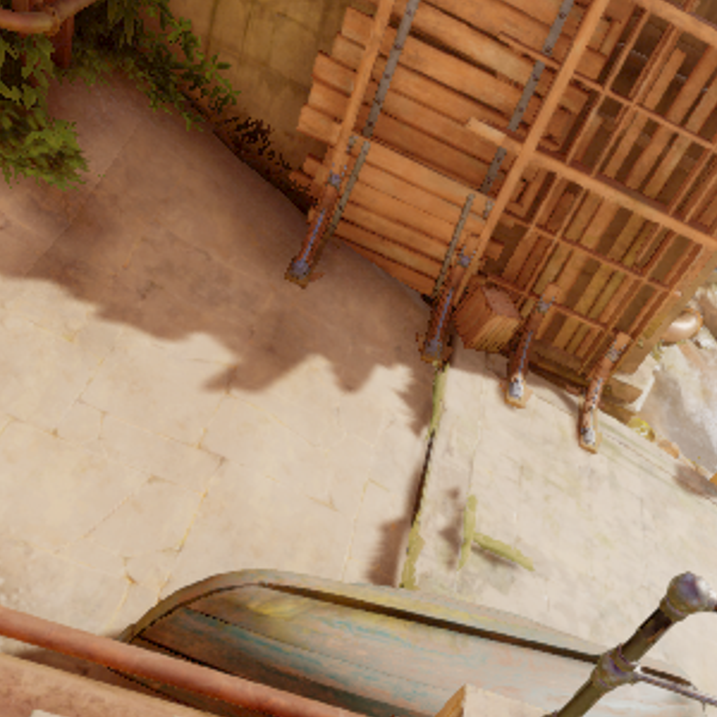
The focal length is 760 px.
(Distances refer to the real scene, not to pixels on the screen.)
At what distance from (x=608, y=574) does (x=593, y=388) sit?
10.00 ft

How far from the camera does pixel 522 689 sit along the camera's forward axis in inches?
212

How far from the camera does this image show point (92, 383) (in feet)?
24.2

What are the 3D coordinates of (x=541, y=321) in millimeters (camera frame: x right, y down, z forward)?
(2548, -459, 10594)

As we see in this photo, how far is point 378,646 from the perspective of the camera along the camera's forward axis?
5191 millimetres

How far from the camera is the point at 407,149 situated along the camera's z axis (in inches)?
393

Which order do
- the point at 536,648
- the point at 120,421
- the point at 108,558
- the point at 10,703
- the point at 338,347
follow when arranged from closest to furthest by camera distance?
the point at 10,703 → the point at 536,648 → the point at 108,558 → the point at 120,421 → the point at 338,347

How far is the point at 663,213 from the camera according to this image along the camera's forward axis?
949 cm

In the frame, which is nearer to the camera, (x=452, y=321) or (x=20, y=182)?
(x=20, y=182)

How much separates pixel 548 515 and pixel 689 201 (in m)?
4.26

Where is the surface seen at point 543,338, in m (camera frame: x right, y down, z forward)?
(2.74, -0.25, 11.20)

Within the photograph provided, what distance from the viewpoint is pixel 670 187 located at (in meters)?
9.70

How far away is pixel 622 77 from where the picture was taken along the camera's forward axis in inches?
361

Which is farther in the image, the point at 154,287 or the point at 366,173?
the point at 366,173

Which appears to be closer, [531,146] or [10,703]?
[10,703]

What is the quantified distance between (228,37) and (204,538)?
6135 millimetres

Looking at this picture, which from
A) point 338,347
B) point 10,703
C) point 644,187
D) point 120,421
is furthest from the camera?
point 644,187

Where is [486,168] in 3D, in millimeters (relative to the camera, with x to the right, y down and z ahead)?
(1626, -2249, 9906)

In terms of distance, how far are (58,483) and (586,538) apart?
584 cm

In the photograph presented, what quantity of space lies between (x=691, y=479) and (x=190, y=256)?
25.3 feet

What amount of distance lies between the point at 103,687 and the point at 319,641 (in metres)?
1.46

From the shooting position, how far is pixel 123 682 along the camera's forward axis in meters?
5.35

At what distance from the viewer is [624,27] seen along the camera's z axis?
28.9 feet
